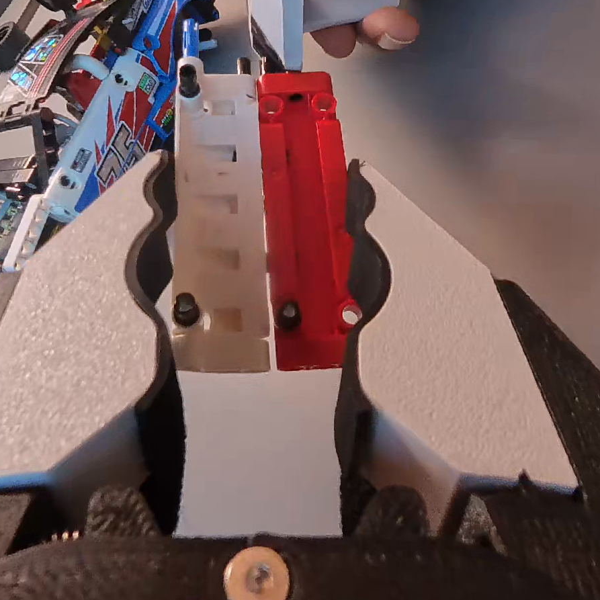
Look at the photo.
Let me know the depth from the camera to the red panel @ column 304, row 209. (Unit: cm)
Maybe 14.6 centimeters.
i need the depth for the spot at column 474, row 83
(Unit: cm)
Roughly 21.3 centimeters.
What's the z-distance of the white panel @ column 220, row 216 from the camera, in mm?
That's 142 millimeters.
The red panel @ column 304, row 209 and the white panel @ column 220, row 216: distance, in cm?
Estimated: 2.3 centimeters.
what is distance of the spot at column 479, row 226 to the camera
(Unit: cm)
It's about 18.9 centimeters away.
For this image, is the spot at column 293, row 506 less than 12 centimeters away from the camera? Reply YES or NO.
NO
